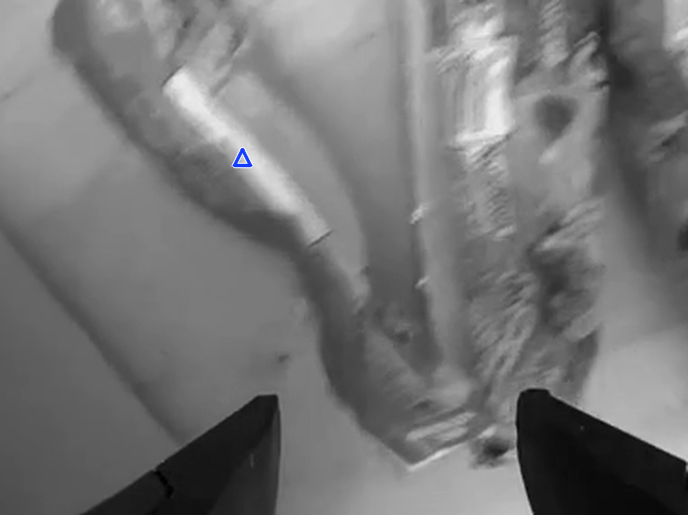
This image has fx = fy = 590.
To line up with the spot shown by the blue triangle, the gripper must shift left.
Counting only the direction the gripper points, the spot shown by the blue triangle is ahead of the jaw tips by 2 centimetres.
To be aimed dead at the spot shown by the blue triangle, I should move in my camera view up.
